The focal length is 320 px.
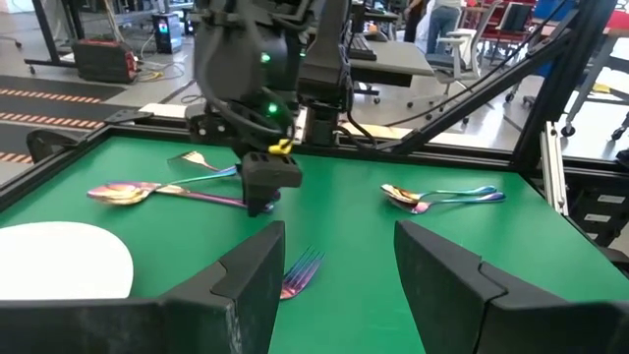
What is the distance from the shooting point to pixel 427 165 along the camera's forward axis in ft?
1.835

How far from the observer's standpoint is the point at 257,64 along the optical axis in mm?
250

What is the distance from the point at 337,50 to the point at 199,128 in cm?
27.8

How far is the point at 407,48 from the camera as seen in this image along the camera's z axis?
1283mm

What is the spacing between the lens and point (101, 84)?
3620 millimetres

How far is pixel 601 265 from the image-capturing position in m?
0.375

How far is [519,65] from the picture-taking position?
470 millimetres

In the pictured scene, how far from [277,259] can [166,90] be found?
4054mm

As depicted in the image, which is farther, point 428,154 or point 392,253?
point 428,154

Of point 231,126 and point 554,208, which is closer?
point 231,126

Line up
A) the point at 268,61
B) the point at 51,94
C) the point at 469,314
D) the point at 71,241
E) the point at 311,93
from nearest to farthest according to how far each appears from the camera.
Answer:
the point at 469,314 < the point at 268,61 < the point at 71,241 < the point at 311,93 < the point at 51,94

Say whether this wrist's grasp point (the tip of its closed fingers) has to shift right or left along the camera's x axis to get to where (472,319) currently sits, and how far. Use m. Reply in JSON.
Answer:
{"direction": "right", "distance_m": 0.022}

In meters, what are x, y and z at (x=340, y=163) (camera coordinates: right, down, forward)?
(0.040, -0.028, 0.543)

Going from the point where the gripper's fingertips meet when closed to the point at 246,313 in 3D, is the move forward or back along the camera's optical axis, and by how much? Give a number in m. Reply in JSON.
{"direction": "back", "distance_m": 0.050}

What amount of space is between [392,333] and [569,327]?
0.874ft

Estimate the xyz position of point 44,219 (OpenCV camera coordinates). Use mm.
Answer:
(-317, 46, 366)

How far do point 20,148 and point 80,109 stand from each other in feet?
2.706

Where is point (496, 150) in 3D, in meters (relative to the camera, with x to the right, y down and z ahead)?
(0.336, -0.055, 0.592)

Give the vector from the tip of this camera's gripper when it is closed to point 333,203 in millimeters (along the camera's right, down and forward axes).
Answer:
(13, 13, 336)

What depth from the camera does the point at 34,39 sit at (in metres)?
4.298

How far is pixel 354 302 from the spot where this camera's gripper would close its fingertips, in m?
0.222

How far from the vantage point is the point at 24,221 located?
1.186ft

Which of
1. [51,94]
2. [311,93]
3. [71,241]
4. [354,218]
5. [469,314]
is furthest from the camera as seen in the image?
[51,94]

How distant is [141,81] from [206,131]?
424.2 cm

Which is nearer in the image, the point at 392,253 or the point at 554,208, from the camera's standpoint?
the point at 392,253

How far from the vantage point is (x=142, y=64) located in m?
4.498

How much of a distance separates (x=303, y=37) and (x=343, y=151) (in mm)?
267
